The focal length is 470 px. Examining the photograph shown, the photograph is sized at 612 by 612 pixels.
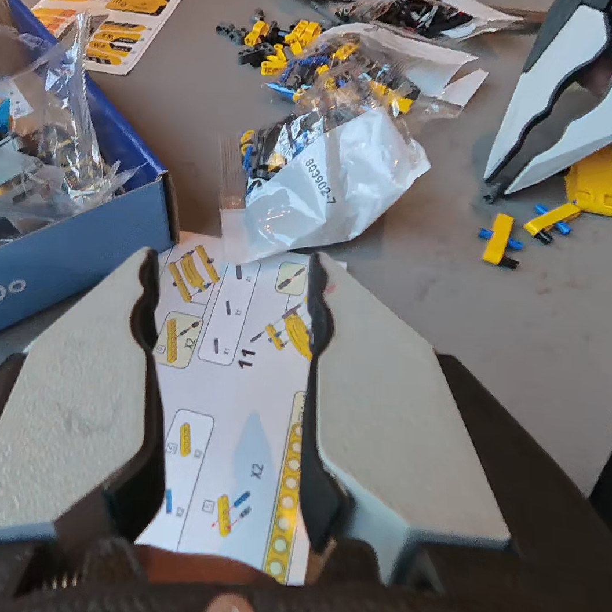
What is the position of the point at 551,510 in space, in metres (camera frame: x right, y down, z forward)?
(0.033, 0.028, 0.072)

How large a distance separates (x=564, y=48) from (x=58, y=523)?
34.3cm

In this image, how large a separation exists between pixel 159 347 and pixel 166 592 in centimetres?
19.1

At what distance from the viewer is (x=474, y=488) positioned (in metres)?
0.073

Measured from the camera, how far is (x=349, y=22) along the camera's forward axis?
1.388ft

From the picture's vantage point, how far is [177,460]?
0.200 meters

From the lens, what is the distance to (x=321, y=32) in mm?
419

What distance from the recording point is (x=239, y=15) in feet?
1.395

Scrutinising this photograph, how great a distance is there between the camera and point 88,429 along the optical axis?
72 millimetres

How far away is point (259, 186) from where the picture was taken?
275 millimetres

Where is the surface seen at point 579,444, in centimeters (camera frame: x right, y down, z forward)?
(12.2, 6.4, 24.1)

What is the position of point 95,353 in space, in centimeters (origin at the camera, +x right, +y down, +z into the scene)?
(-4.2, 0.9, 8.7)

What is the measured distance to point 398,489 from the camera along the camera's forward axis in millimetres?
71

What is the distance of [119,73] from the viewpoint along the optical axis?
1.171ft
